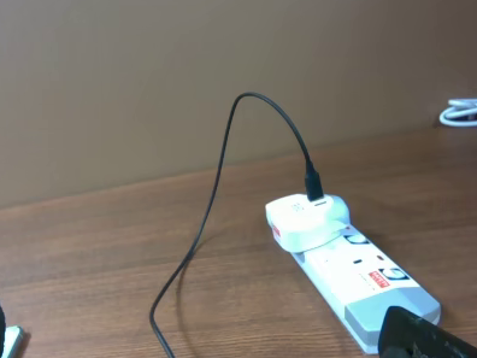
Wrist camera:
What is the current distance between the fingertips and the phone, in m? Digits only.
0.342
